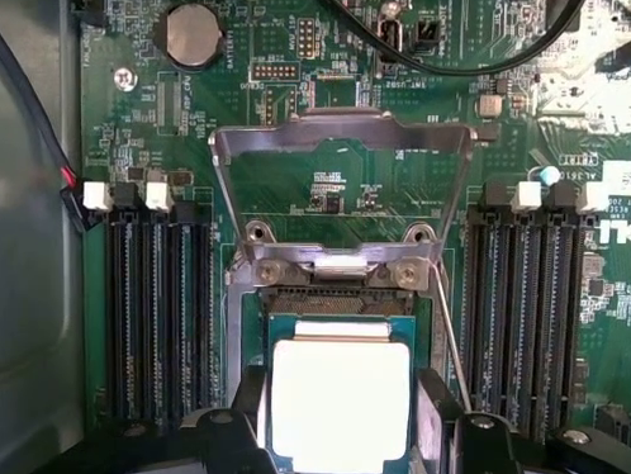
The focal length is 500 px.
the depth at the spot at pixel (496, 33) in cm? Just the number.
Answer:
16.7
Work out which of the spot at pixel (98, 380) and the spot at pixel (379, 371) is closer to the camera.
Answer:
spot at pixel (379, 371)
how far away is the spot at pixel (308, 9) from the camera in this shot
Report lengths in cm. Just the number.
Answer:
16.8
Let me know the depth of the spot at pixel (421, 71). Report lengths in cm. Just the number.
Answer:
15.4
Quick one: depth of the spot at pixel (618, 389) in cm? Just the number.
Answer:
17.4
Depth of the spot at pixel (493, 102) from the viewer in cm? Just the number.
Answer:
16.7
